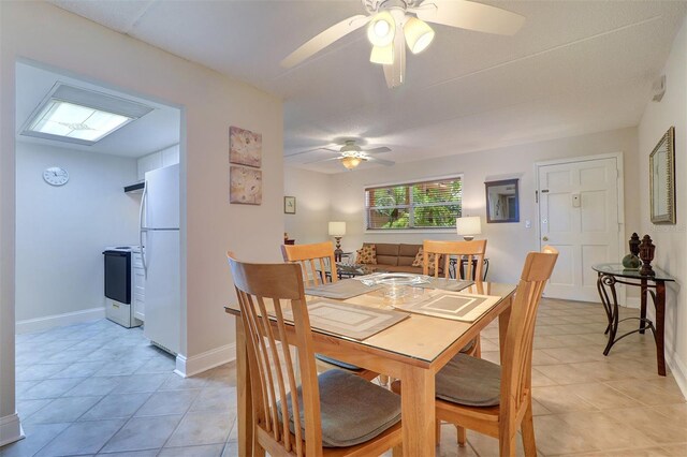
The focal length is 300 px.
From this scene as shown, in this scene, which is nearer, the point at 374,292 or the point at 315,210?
the point at 374,292

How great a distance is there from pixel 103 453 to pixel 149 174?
7.06 feet

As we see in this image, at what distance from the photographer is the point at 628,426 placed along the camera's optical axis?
1614 mm

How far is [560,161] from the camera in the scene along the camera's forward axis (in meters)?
4.26

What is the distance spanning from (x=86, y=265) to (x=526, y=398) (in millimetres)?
4814

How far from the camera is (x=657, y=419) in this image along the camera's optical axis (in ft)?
5.45

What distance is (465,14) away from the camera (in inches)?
49.6

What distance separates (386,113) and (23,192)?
13.8 ft

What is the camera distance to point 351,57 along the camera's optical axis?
2.20 m

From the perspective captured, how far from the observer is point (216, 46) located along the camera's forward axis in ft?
6.77

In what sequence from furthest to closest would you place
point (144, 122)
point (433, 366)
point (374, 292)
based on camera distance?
point (144, 122), point (374, 292), point (433, 366)

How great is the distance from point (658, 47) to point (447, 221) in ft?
11.4

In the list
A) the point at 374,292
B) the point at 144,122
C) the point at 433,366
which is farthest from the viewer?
the point at 144,122

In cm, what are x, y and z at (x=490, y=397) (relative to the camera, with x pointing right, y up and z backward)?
(52, -60, -105)

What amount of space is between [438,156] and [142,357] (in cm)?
500

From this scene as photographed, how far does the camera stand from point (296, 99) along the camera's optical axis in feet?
9.53

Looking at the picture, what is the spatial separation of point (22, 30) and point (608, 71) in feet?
13.1

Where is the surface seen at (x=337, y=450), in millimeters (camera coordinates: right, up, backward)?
(-17, -638, -859)

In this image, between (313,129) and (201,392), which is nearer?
(201,392)

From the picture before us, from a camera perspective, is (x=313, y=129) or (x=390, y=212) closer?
(x=313, y=129)

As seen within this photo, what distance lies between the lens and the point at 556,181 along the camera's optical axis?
170 inches

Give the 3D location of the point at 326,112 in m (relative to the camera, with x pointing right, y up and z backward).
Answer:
(-0.18, 1.26, -3.23)

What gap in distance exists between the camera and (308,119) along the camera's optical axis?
3439mm
